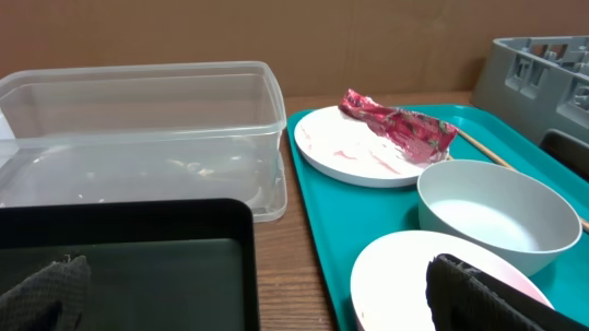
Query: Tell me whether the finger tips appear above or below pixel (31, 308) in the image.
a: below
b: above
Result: b: above
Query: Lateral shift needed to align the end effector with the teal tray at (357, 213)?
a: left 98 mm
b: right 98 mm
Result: b: right 98 mm
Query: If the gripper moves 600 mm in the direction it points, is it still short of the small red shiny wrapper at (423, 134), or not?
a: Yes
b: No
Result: b: No
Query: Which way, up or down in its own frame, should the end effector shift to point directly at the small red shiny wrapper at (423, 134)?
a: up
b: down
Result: b: down
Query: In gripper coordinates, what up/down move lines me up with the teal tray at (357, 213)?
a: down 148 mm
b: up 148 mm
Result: a: down 148 mm
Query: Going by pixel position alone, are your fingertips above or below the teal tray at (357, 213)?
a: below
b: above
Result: a: below
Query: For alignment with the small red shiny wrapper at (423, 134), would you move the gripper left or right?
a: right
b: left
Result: a: right
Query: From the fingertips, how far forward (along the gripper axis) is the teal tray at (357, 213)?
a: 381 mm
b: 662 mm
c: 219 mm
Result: c: 219 mm
